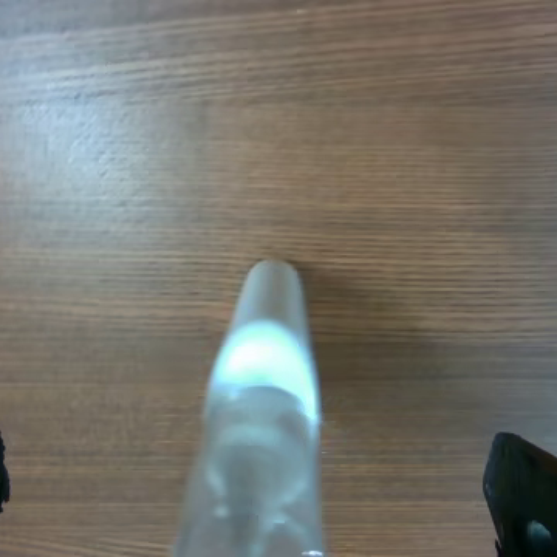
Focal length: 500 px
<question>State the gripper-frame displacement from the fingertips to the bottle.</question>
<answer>Right 0.1 in, then down 0.4 in, then forward 0.1 in</answer>
